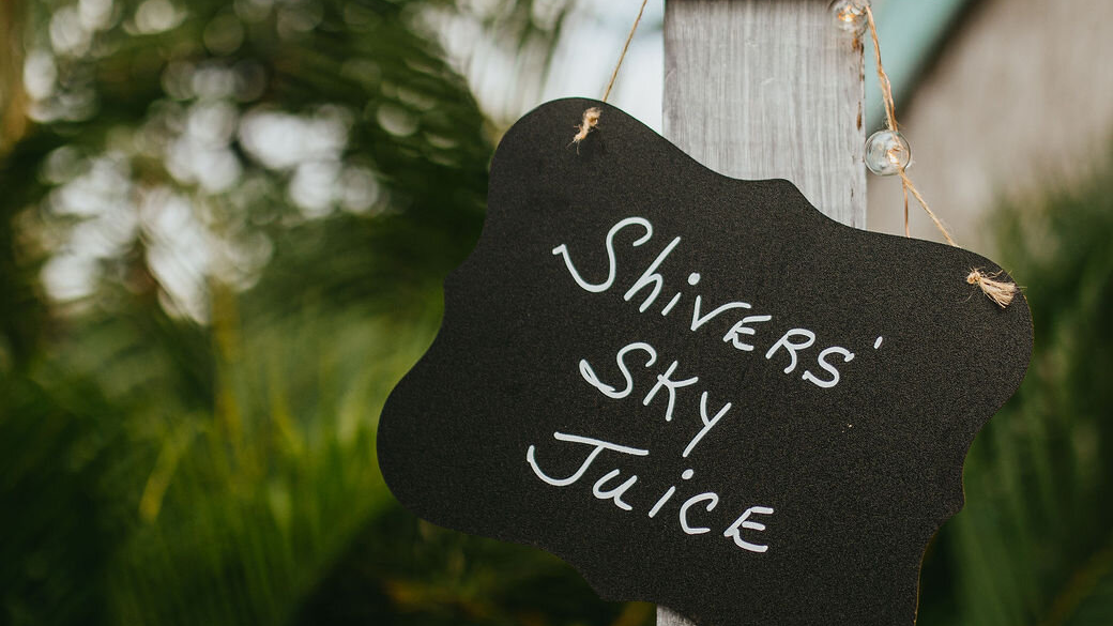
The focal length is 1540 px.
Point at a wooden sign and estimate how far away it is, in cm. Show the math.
Position in the image: (702, 394)
Endpoints: (448, 280), (957, 507)
Size in pixels = √((957 - 448)² + (507 - 280)²) = 557 px
Actual size ≈ 24.0 cm
Depth = focal length · actual size / size in pixels = 1540 · 24.0 / 557 = 66.4 cm
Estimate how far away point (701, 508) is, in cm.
65.6
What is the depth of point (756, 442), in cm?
66.1
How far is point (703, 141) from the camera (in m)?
0.696
